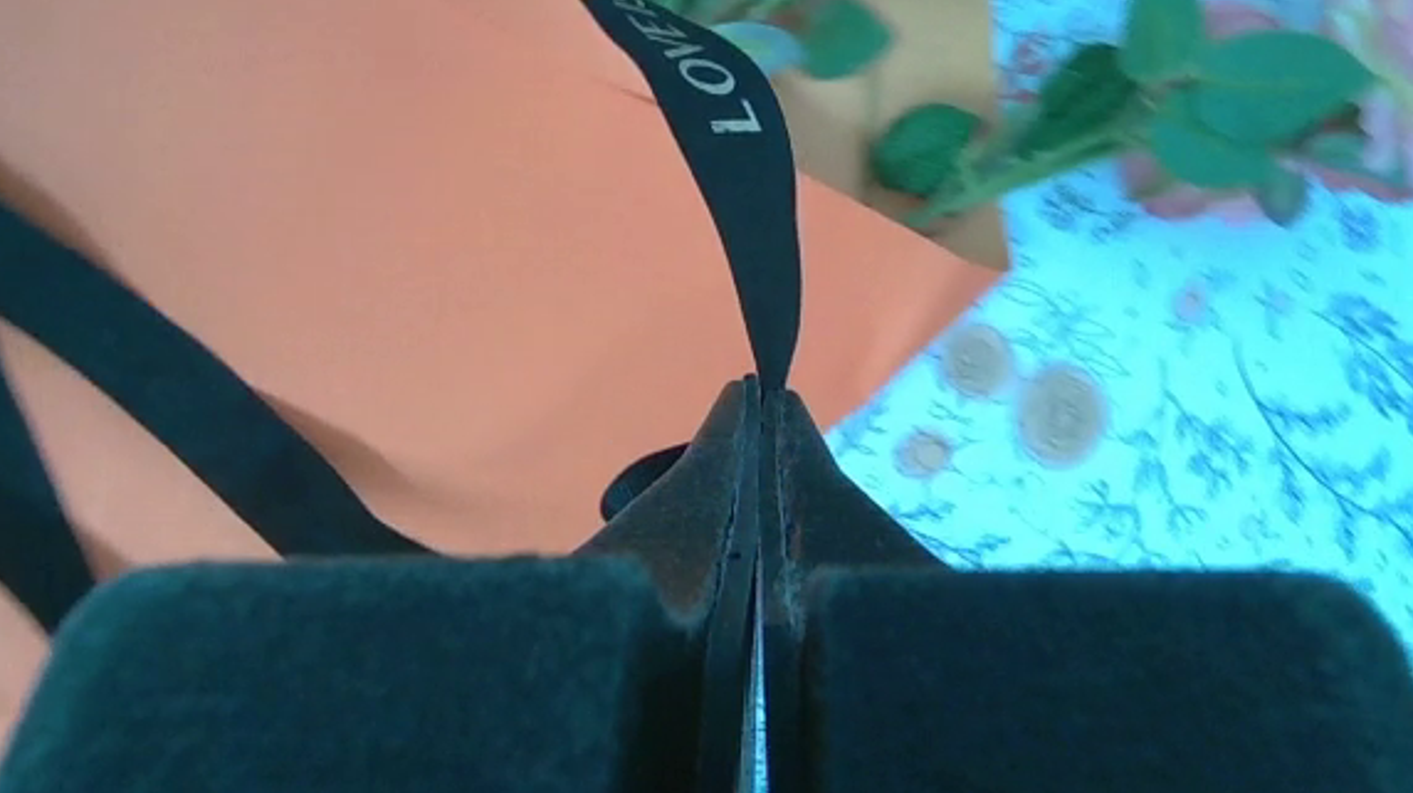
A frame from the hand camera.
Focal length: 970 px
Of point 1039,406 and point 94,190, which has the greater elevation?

point 94,190

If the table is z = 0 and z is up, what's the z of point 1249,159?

about 5.6 centimeters

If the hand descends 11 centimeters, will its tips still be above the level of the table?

yes

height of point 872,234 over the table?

about 3.5 centimeters

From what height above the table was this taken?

about 32.2 centimeters

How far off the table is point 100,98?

about 4.3 centimeters

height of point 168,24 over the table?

about 4.5 centimeters

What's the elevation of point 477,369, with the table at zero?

about 3.0 centimeters

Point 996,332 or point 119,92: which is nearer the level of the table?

point 996,332

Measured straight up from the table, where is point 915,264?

about 3.3 centimeters

